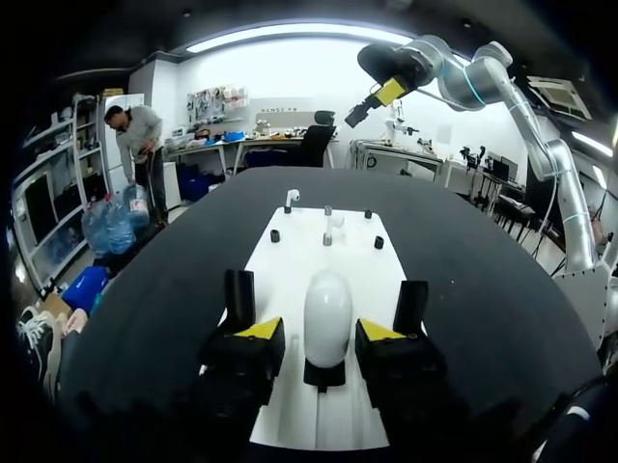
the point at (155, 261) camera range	193 mm
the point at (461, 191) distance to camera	3139 mm
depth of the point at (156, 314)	132 mm
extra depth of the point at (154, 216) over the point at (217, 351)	1402 mm
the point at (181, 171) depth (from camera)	2323 mm
